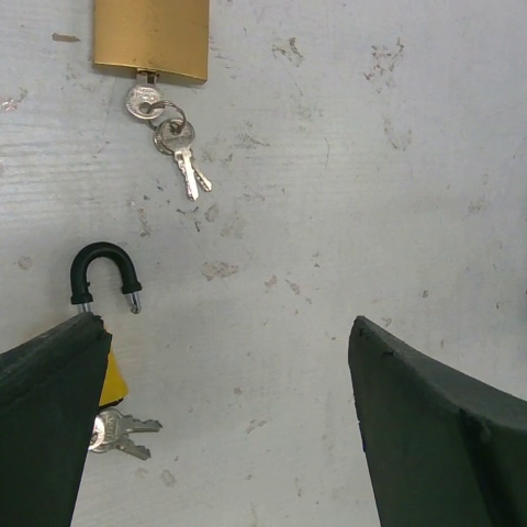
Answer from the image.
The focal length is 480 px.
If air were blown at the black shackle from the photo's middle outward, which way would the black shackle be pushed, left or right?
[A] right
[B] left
B
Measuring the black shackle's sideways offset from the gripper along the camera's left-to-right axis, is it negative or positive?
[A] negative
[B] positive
A
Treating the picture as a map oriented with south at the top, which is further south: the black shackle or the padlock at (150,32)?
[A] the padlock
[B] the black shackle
A
